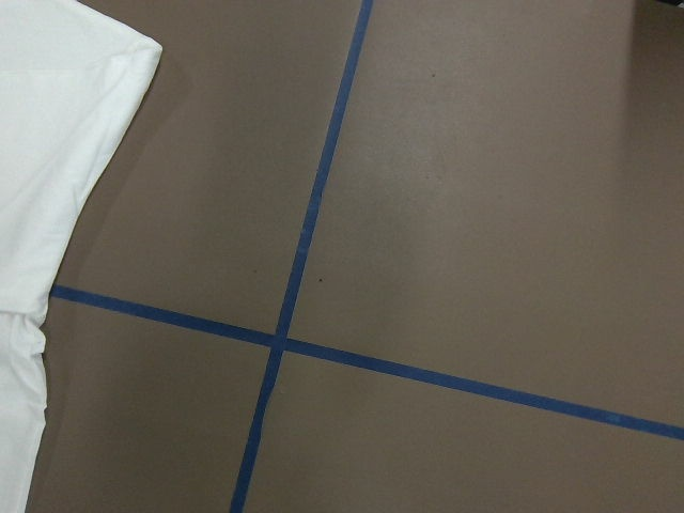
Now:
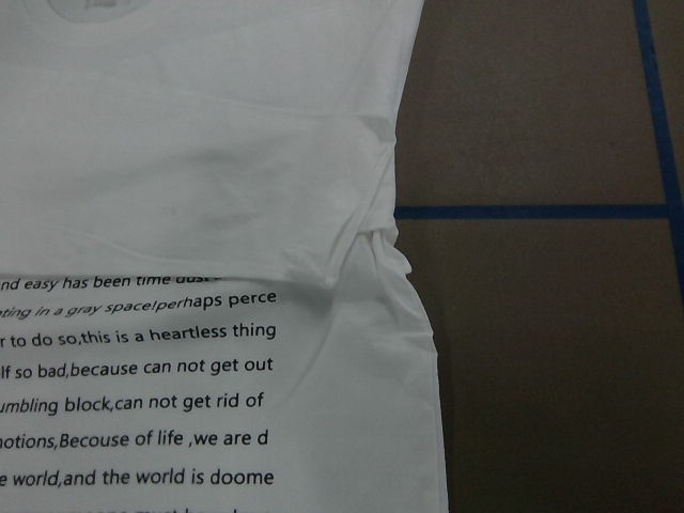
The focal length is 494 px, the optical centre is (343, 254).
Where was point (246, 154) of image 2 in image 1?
out of view
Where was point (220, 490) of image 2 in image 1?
out of view
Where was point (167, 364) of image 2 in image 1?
out of view
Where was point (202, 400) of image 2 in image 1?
out of view
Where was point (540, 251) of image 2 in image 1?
[161, 354]
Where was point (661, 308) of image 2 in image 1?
[235, 420]
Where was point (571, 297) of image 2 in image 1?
[170, 398]
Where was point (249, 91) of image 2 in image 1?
out of view
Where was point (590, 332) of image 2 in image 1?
[174, 430]
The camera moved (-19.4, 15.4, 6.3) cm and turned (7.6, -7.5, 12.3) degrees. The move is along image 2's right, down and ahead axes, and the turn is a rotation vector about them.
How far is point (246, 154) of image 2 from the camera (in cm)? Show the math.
Same point in image 1: out of view, so can't triangulate
Estimated depth ≈ 36.9 cm
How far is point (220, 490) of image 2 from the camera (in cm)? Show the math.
Same point in image 1: out of view, so can't triangulate
Estimated depth ≈ 29.5 cm
